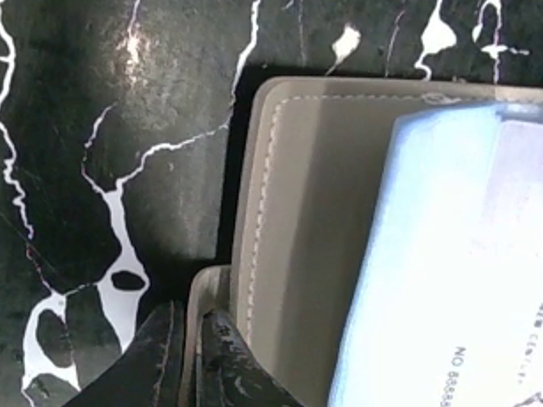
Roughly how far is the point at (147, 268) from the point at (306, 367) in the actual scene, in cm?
4.8 centimeters
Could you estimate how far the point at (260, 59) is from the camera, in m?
0.137 meters
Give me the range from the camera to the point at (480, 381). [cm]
17.2 centimeters
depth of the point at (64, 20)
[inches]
4.8 inches
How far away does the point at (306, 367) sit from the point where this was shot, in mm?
165 millimeters
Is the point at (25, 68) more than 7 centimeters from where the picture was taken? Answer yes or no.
yes
